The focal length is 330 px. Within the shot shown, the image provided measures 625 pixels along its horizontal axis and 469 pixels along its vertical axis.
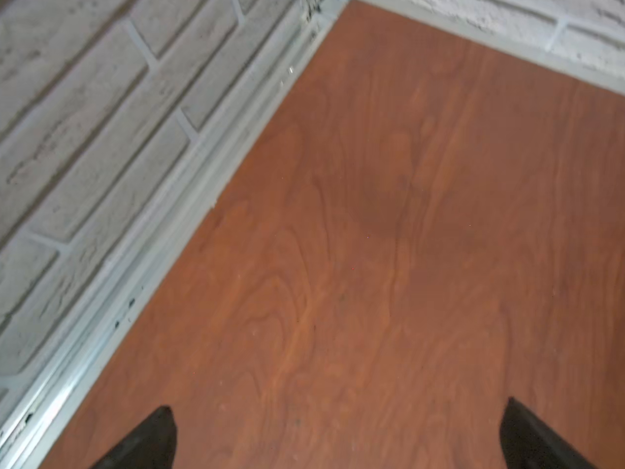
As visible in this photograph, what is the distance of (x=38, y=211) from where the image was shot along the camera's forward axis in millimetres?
265

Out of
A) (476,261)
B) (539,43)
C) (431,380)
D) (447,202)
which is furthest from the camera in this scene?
(539,43)

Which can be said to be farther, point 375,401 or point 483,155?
point 483,155

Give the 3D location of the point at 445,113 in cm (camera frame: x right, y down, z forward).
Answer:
(13.9, -11.8, 32.8)

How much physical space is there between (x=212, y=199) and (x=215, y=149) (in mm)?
71

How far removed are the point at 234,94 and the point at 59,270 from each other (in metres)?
0.239

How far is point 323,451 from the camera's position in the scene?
24.8 cm

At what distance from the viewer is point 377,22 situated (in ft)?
1.235

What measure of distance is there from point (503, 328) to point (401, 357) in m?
0.086

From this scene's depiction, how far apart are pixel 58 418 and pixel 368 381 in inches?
10.53

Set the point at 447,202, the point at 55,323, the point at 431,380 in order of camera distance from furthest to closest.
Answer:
the point at 55,323 → the point at 447,202 → the point at 431,380

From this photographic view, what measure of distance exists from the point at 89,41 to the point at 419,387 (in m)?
0.332

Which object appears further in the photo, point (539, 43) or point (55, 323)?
point (539, 43)

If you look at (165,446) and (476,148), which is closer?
(165,446)

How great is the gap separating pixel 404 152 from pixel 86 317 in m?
0.338

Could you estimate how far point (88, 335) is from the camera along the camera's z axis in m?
0.330

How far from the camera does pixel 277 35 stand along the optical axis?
41.4 centimetres

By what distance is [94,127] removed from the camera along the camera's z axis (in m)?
0.273

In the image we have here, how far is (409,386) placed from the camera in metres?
0.254

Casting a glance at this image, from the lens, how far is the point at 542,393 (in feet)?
0.783

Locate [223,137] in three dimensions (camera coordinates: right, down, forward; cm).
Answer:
(-9.6, -10.0, 37.3)

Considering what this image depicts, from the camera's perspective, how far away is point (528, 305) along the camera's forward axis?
26.0cm

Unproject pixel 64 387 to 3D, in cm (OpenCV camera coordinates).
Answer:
(-21.7, 12.6, 31.9)
